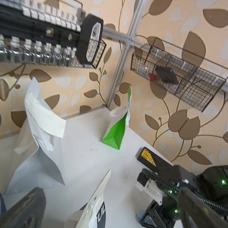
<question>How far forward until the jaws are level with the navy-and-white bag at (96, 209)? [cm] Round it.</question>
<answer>9 cm</answer>
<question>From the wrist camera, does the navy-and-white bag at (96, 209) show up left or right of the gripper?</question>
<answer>left</answer>
